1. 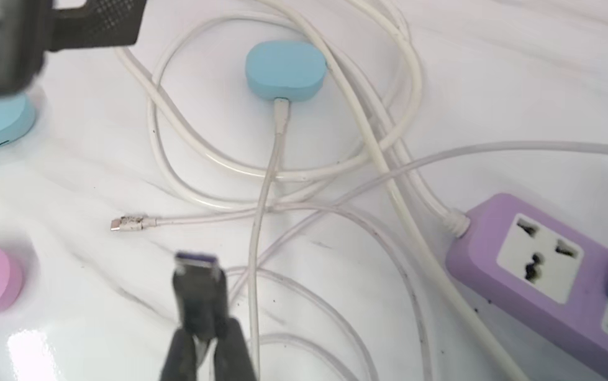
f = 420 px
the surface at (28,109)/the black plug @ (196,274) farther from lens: surface at (28,109)
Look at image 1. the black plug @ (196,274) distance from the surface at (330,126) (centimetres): 24.1
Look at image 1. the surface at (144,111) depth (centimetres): 31.3
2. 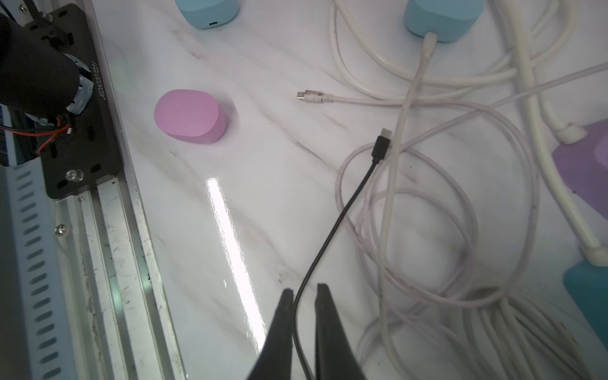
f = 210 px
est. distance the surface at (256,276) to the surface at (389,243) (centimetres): 11.4
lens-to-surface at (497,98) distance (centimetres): 18.7
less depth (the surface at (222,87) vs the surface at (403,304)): surface at (403,304)
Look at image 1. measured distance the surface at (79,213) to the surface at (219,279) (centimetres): 23.5
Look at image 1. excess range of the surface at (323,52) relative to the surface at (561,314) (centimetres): 7.0
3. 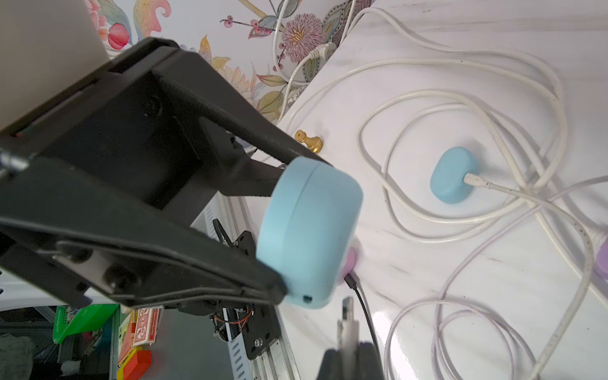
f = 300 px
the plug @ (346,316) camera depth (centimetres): 9.3
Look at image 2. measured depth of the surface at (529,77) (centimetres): 17.9
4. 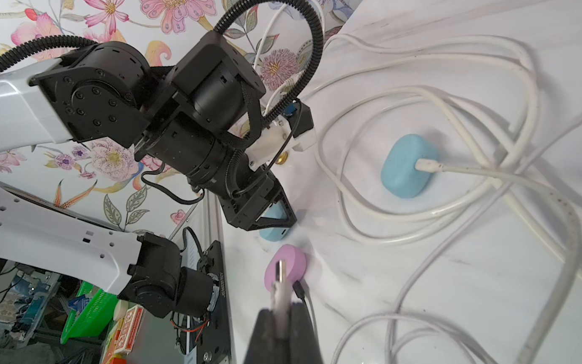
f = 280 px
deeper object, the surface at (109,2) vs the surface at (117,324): surface at (117,324)
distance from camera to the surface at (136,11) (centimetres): 50.4
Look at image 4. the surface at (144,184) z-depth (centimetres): 68.7
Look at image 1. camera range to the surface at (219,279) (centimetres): 9.7
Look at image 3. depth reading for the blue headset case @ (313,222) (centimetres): 8.2
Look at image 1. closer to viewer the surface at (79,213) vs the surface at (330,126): surface at (79,213)
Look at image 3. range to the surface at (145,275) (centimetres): 12.1
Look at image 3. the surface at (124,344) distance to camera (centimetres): 73.7
